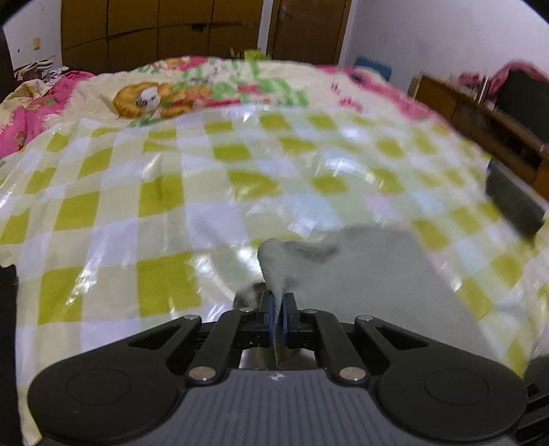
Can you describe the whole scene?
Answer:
A black gripper is at a bunched-up piece of grey fabric lying on a yellow-and-white checked covering. Behind it is a colourful printed cloth with pink areas, and brown wooden furniture stands in the background near pale walls.
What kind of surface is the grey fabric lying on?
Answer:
A yellow-and-white checked covering
Which is the more distant of the cartoon-print quilt located at (x=192, y=92) and the yellow-and-white checked plastic sheet located at (x=164, y=206)? Answer in JSON.
Answer:
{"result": "cartoon-print quilt"}
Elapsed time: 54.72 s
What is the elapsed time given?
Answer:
54.72 s
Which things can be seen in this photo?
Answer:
A grey piece of fabric, a yellow-and-white checked sheet, a colourful printed cloth, brown wooden furniture and a black gripper.
Next, the distance between the spot at (x=145, y=358) and the cartoon-print quilt located at (x=192, y=92). Answer in inches. Answer in JSON.
Answer:
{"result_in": 25.2}
